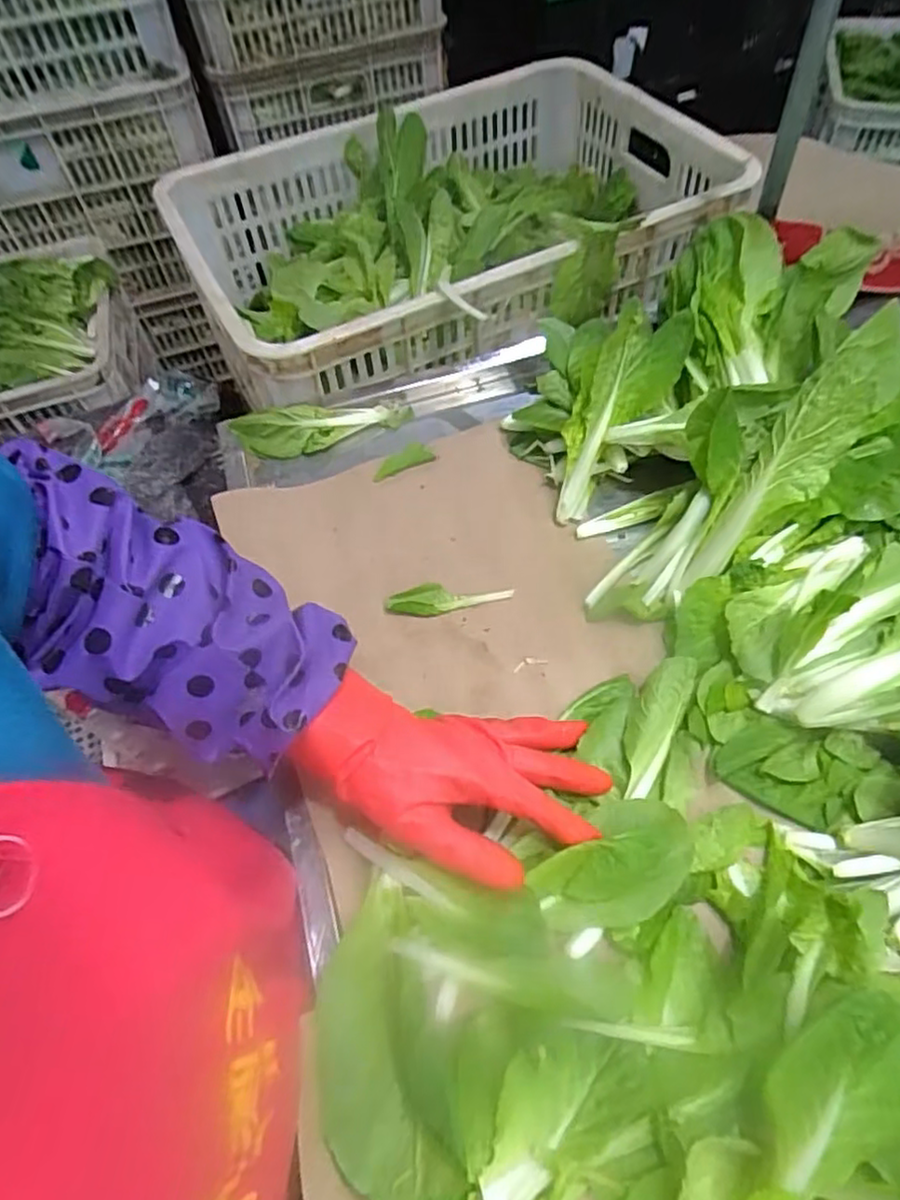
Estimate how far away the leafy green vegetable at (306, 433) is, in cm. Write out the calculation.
Opposite edges: (232, 435), (410, 410)
Physical span ≈ 16.7 cm
Span in the image = √((410 - 232)² + (435 - 410)²) = 180 px
Focal length ≈ 680 px
Distance from the camera = focal length · physical span / span in the image = 680 · 16.7 / 180 = 63.1 cm
